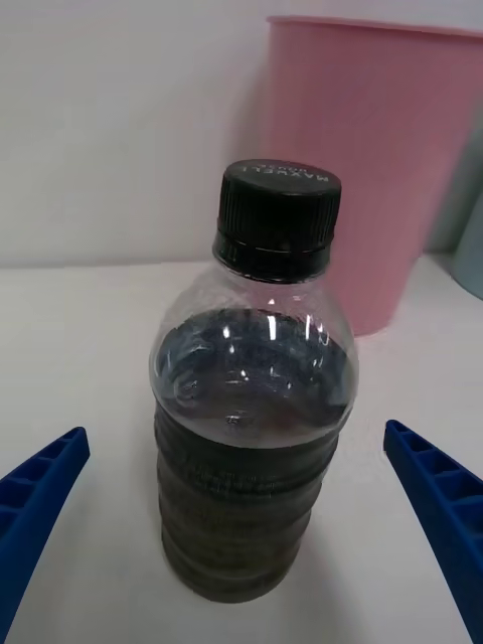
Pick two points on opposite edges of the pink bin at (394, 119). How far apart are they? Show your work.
Actual span ≈ 22.3 cm
Opposite edges: (359, 333), (378, 24)
Span in the image = √((378 − 359)² + (333 − 24)²) = 310 px
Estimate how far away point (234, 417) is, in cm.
10.8
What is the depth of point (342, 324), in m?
0.329
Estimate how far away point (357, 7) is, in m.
0.335
